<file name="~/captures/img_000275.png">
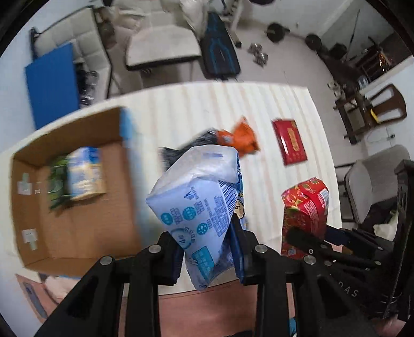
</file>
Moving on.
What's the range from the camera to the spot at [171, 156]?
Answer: about 31.5 cm
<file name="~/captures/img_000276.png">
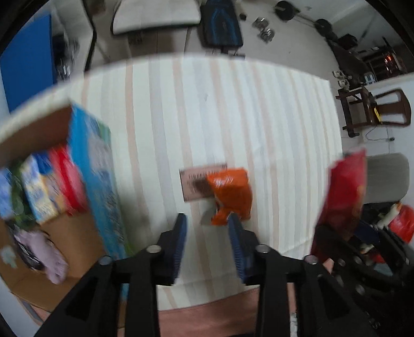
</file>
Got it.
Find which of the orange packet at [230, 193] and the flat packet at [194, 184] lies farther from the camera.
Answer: the flat packet
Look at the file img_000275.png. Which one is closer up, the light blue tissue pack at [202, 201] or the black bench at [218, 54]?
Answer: the light blue tissue pack
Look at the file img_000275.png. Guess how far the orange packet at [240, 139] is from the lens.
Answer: about 31.9 cm
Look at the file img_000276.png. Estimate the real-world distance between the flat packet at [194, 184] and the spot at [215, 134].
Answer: about 7.7 cm
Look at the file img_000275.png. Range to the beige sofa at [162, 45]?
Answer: about 72.8 cm
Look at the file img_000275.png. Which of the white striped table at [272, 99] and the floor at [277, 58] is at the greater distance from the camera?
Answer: the floor
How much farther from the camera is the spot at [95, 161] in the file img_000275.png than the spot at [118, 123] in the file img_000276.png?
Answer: 8.0 cm
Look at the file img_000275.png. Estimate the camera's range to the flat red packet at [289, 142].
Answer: about 37.6 cm
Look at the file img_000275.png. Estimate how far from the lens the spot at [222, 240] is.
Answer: about 9.4 cm
